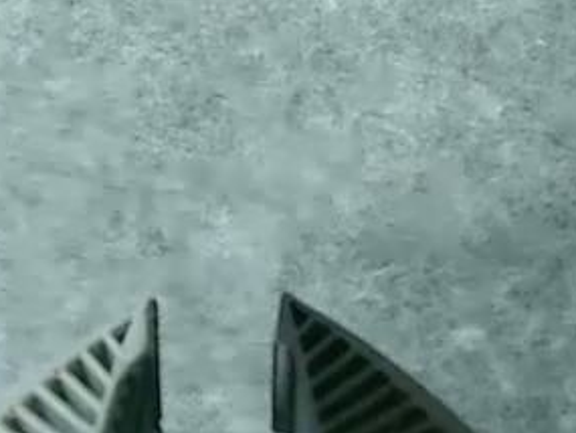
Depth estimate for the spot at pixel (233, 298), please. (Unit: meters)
0.205
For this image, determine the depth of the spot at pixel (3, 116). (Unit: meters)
0.214
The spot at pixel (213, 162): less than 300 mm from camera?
Yes.
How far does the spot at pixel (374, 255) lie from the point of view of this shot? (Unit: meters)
0.205
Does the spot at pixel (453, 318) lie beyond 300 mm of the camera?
No.
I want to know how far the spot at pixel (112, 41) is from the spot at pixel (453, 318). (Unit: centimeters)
10.3
